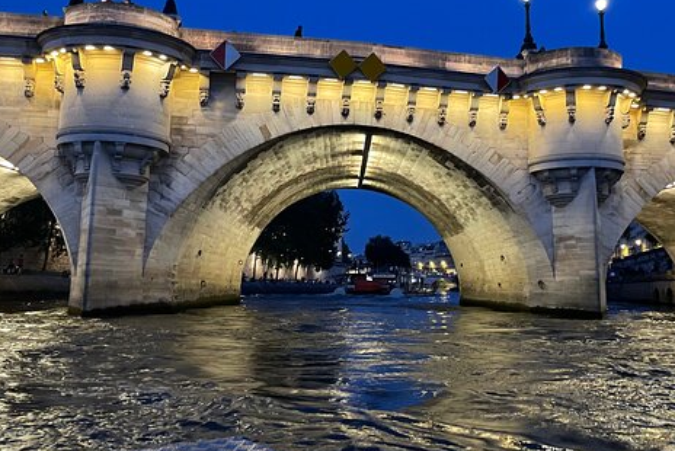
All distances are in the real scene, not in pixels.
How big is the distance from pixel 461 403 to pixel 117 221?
49.2 ft

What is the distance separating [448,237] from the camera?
34286 mm

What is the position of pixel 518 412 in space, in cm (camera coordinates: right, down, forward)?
(188, 193, 678)

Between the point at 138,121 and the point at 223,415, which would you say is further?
the point at 138,121

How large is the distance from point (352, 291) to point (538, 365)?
59.8 metres

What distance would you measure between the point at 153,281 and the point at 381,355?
11.3 m

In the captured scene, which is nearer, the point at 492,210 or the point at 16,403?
the point at 16,403

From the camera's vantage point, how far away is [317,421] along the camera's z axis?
6266 mm

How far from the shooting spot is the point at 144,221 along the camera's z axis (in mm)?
20358

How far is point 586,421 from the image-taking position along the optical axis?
21.1ft

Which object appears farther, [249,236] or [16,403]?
[249,236]

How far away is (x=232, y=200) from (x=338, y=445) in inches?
825

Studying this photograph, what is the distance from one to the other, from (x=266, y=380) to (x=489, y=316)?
682 inches

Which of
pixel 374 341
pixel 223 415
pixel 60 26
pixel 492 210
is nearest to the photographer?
pixel 223 415

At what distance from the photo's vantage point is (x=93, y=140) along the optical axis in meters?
19.4

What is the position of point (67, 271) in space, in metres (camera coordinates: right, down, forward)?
(-19.66, 3.29, 48.37)

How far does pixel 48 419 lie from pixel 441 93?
18.7 meters

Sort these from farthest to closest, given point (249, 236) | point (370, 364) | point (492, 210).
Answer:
point (249, 236), point (492, 210), point (370, 364)

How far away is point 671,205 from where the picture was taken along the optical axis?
31470 millimetres

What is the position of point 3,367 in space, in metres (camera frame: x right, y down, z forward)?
(-4.82, 2.04, 9.69)

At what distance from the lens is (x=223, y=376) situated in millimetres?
9127

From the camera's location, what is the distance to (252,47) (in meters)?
22.0

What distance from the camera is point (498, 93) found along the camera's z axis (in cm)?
2272
